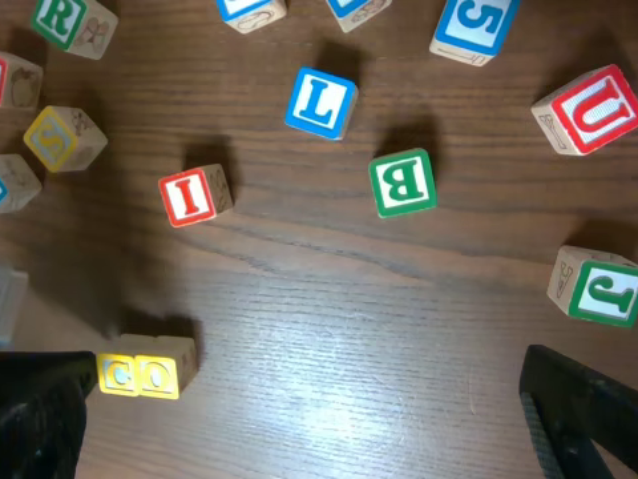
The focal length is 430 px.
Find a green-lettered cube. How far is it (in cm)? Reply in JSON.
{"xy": [402, 170], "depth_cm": 21.8}
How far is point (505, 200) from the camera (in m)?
0.24
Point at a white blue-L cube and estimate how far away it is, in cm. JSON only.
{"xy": [322, 104], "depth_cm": 22.1}
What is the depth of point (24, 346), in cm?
34.3
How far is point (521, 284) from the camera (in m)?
0.25
